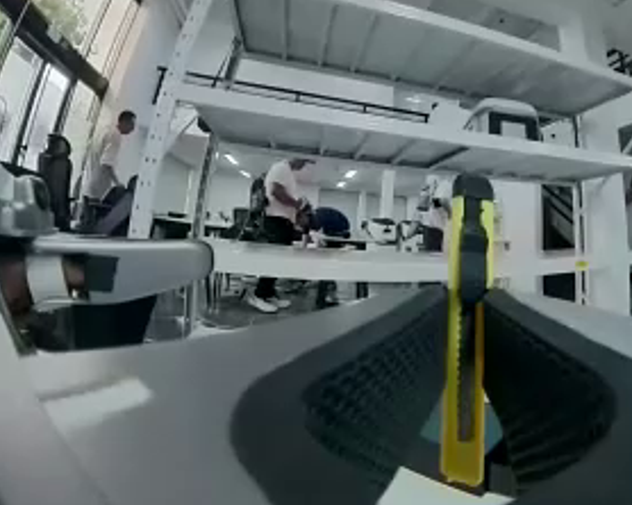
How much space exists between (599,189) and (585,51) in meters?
0.962

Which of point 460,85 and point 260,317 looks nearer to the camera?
point 460,85

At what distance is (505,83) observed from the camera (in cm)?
127.8

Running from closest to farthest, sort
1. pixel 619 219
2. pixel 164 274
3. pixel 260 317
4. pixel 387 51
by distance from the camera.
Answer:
pixel 164 274
pixel 387 51
pixel 619 219
pixel 260 317

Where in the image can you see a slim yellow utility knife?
(467, 337)

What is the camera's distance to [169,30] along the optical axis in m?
6.571

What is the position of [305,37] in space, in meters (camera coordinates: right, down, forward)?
(-0.097, -0.828, 1.244)

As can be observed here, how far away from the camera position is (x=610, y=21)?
1.414 metres

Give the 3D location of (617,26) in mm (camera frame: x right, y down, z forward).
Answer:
(2095, -1535, 1425)

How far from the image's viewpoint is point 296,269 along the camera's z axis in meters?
0.959

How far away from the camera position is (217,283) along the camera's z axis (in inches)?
158.66

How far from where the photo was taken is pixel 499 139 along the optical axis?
95.1 centimetres

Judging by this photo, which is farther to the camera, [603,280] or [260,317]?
[260,317]

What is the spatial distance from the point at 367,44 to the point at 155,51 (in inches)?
277.41

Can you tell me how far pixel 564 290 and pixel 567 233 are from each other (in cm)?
113.2

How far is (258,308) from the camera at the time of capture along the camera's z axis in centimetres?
378.8

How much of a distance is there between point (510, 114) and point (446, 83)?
1.427 feet

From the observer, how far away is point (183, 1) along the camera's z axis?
237.54 inches
